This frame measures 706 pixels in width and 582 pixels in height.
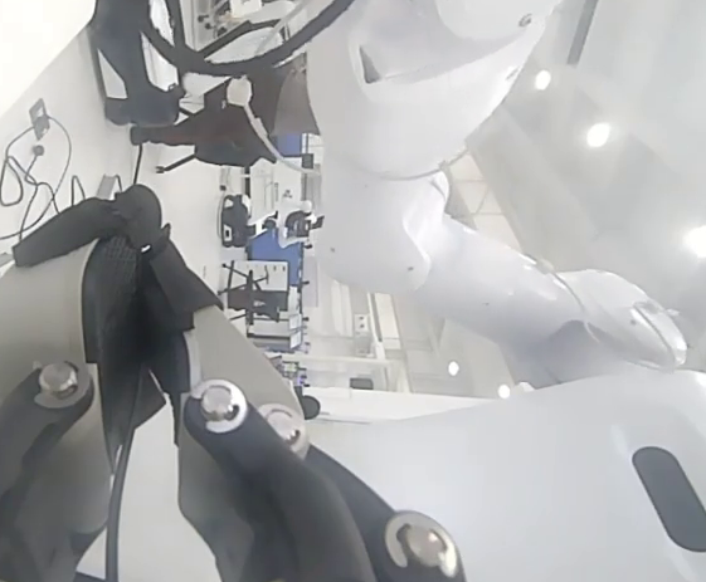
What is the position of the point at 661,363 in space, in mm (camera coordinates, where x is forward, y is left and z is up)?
(611, -239, -59)

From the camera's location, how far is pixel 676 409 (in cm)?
50.4

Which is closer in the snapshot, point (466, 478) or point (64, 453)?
point (64, 453)

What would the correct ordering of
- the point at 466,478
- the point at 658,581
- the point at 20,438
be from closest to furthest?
the point at 20,438 < the point at 658,581 < the point at 466,478

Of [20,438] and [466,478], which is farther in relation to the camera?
[466,478]

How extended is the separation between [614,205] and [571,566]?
19.427 feet

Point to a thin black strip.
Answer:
(121, 463)

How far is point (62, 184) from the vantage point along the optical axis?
1.825 m

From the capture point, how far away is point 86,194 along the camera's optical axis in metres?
2.060

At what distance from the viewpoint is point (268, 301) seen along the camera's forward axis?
17.595 feet

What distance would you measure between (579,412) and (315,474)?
1.529 feet

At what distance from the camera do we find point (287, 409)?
0.096 m

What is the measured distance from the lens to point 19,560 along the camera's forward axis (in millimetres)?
66

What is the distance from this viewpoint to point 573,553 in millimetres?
439

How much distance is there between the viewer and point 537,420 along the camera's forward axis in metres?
0.518

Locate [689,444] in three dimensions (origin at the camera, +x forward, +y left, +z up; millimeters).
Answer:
(478, -200, -98)

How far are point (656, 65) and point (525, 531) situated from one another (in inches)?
228.33

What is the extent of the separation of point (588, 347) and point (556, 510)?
21.0 centimetres
